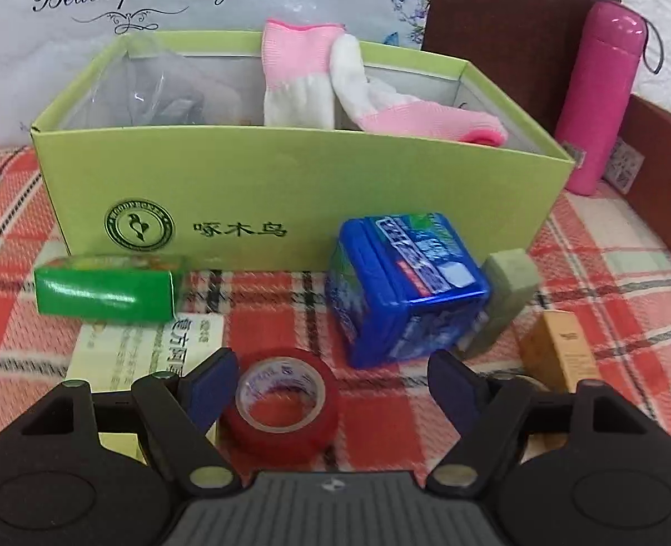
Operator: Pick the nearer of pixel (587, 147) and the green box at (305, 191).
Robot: green box at (305, 191)
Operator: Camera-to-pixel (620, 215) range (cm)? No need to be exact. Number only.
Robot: 35
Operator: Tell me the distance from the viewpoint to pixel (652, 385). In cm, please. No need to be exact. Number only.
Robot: 21
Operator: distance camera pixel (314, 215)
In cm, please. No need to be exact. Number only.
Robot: 20
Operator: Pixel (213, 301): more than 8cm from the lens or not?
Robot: Yes
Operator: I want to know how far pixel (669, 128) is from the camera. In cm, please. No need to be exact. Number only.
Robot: 30
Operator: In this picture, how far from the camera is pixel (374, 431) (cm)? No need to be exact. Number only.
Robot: 17
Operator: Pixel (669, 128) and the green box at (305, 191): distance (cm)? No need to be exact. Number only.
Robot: 39
